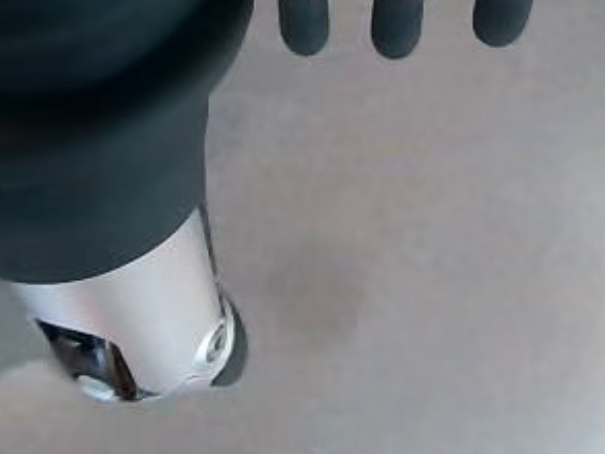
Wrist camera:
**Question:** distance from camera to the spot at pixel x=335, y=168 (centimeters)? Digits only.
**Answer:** 55.1

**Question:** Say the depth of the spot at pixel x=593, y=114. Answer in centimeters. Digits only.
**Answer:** 58.4

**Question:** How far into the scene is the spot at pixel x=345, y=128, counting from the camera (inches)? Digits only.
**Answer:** 21.6

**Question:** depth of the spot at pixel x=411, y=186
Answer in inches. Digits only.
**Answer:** 22.2

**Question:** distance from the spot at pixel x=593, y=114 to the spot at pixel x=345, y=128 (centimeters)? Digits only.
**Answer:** 23.4

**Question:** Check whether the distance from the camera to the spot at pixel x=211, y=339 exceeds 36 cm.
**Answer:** nope

